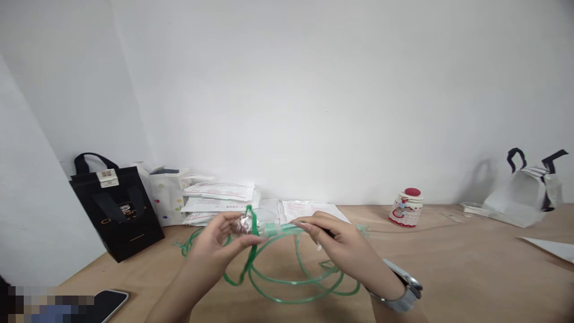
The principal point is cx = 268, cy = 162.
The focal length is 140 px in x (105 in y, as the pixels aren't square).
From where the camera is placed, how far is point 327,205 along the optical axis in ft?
2.10

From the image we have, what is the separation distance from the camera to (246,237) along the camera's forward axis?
0.564 ft

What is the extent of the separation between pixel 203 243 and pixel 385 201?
804 millimetres

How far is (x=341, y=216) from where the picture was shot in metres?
0.57

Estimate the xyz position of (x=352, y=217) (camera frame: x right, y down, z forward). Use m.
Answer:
(0.343, 0.296, 0.576)

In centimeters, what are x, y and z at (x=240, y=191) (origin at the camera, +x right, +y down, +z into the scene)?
(-10.6, 14.5, 53.0)

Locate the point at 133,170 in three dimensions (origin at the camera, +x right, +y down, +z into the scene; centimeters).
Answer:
(-35.8, 2.9, 37.6)

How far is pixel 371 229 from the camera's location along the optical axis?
507mm

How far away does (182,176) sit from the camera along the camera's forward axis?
49.2cm

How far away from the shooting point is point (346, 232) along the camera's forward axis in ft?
0.56

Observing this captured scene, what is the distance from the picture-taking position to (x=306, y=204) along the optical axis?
0.64 meters

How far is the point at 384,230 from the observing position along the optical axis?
0.50 meters

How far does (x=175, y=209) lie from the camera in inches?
19.85
